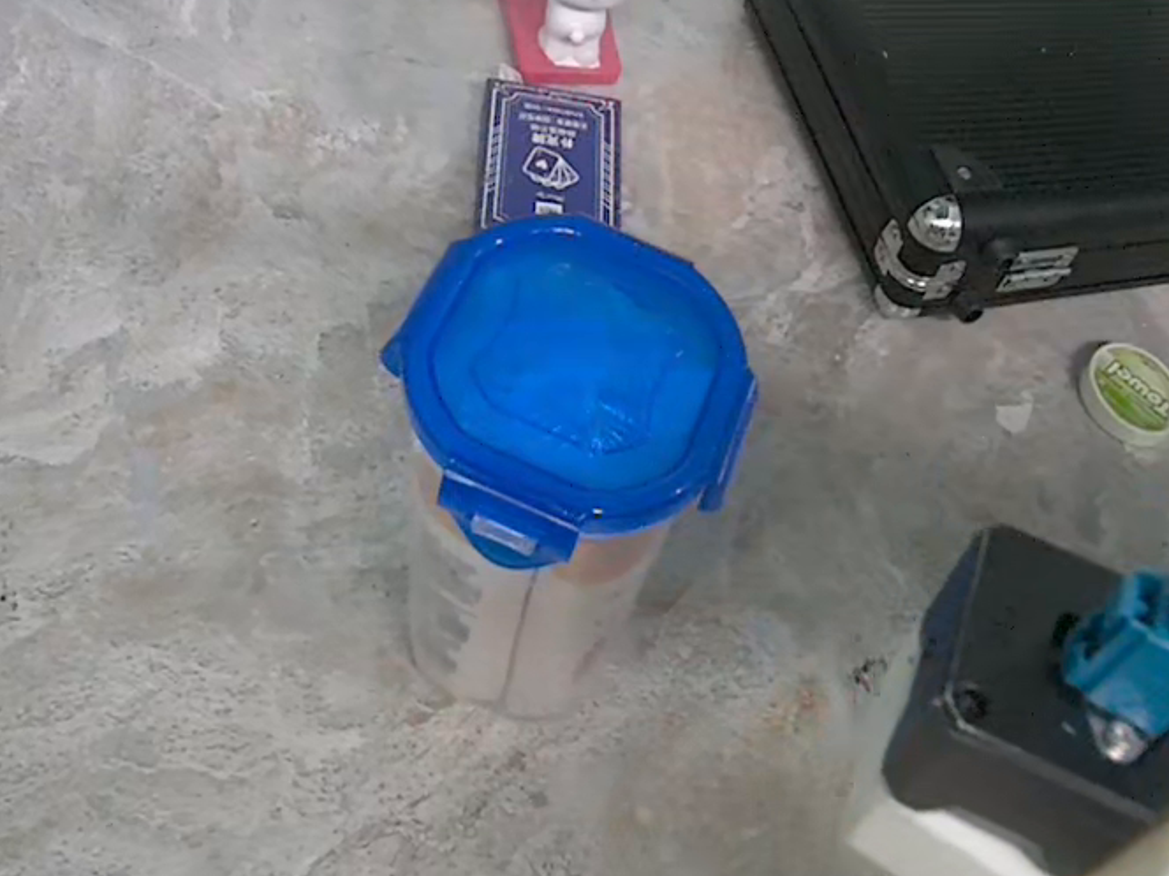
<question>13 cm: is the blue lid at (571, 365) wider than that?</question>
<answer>No</answer>
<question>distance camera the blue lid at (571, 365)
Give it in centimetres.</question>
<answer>It's about 28.8 cm away.</answer>
